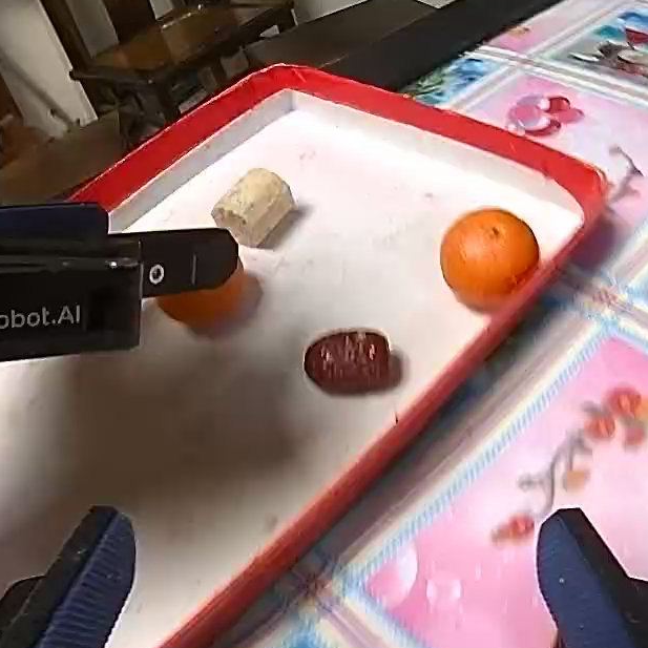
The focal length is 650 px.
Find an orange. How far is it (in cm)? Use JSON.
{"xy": [486, 254], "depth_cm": 21.9}
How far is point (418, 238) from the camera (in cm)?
26.7
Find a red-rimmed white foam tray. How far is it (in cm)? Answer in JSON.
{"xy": [212, 439], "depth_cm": 22.3}
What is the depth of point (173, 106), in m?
1.295
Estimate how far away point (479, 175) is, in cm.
27.9
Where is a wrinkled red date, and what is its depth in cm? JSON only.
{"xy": [347, 363], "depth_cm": 21.6}
